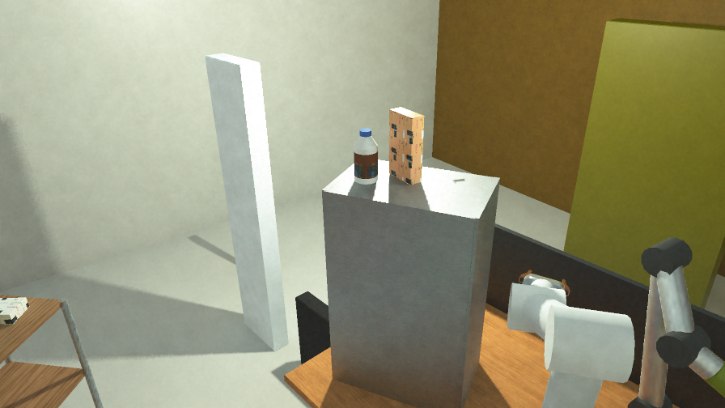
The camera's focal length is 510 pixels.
how far away is point (239,197) from the camera in this shot
(in centimeters) Round it. Say it as you would aloud.
Answer: two hundred thirty-one centimetres
Is the gap between the camera and point (322,403) smaller than 100 centimetres? Reply YES or NO.
Answer: NO
Guess how far point (447,382) is from the lens. (in centimeters) Round it. Say it as you would aloud.
Answer: one hundred thirty-eight centimetres
Checking: how far is the bottle at (366,158) from the box at (405,145) in centimeters? Round it. Say it as you would aloud.
Answer: ten centimetres
Roughly how far is point (370,377) from point (239,197) in the actual scene in centimeters? Round it. Say it as you would aloud.
Answer: one hundred fourteen centimetres
What's farther from the viewpoint: point (370,377) or the bottle at (366,158)?
Answer: point (370,377)
Of point (324,337) and point (421,393), which one is farther from the camera?
Answer: point (324,337)
Depth estimate for the box at (405,145), please. (in centimeters) Round it. Say it as you would aloud.
Answer: one hundred twenty-seven centimetres
